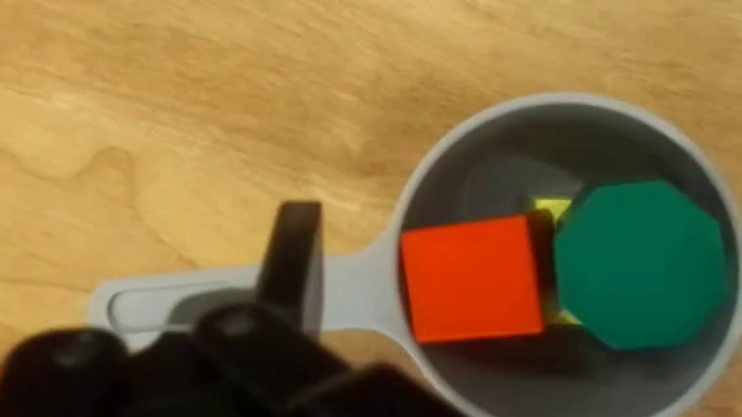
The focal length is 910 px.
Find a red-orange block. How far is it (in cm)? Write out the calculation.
Location: (471, 280)
Endpoints: (407, 287), (537, 273)
Size in pixels = sqrt((537 - 407)**2 + (287 - 273)**2) = 131 px
Real size ~ 3.2 cm
Depth = focal length * real size / size in pixels = 910 * 3.2 / 131 = 22.2 cm
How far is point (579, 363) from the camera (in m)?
0.262
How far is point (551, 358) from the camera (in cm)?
26.4
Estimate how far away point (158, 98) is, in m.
0.300
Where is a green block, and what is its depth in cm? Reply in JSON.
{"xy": [641, 265], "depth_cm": 21.2}
